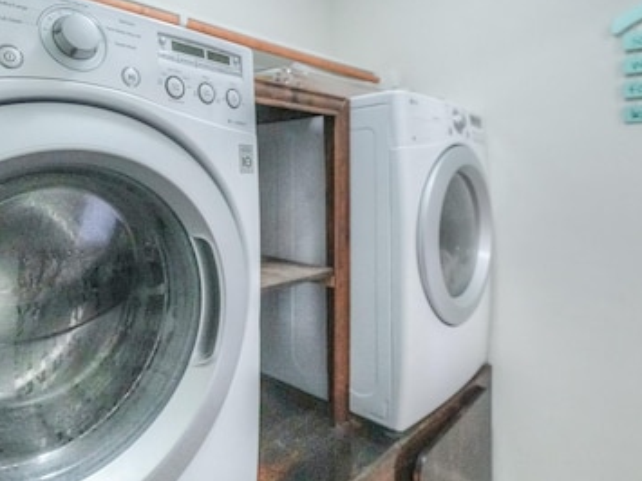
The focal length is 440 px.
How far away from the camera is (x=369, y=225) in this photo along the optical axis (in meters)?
1.14

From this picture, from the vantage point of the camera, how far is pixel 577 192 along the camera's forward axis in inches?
55.0

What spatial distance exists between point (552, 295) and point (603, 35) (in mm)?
757

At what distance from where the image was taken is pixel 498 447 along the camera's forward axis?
156cm

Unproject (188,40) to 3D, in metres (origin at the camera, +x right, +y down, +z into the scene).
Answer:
(-0.18, -0.27, 0.61)

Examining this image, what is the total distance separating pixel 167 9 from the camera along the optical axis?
1234 millimetres

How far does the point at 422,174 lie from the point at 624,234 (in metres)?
0.65

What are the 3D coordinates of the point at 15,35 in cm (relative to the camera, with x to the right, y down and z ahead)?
(-32, -21, 44)

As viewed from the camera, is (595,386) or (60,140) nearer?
(60,140)

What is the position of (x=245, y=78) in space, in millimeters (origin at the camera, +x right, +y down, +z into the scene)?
(-122, -247, 687)

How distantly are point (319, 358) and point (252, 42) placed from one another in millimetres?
998

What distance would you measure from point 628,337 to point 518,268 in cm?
34

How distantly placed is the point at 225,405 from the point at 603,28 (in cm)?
143

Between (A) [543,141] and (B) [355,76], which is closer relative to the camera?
(A) [543,141]

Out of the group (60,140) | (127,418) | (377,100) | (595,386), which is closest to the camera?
(60,140)

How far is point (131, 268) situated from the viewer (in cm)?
67

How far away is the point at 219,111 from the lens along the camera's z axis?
64 centimetres

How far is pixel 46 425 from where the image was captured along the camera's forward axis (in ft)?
1.89

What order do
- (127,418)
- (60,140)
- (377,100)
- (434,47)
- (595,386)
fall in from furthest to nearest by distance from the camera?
(434,47)
(595,386)
(377,100)
(127,418)
(60,140)

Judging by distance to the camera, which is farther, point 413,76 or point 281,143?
point 413,76

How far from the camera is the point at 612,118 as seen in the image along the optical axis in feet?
4.39

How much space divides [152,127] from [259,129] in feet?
2.72

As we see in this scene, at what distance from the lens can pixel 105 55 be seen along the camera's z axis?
51 centimetres
